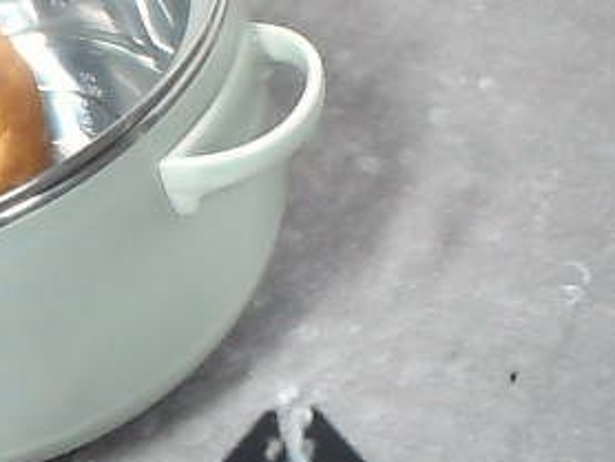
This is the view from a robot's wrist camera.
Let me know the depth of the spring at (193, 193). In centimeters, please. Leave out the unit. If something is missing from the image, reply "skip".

skip

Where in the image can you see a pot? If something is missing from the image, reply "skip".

(12, 273)

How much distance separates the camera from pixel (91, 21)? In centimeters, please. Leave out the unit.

43

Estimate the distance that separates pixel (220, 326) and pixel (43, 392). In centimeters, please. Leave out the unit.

7

